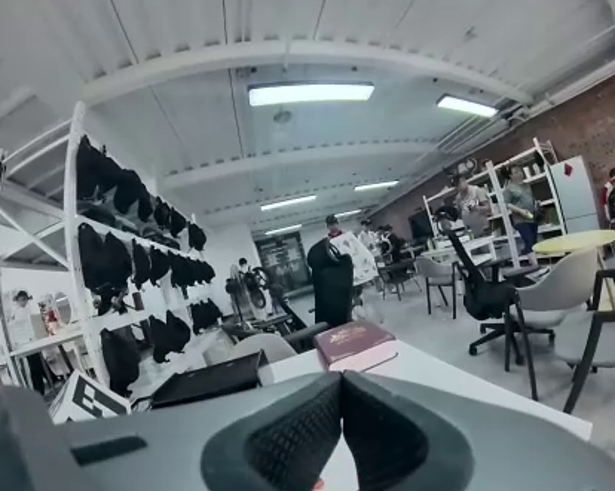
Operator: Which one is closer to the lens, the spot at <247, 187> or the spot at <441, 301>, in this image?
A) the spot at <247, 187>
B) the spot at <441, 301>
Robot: B
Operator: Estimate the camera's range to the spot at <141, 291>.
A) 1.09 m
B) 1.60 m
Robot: A
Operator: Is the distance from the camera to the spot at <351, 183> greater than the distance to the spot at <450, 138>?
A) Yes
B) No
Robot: A
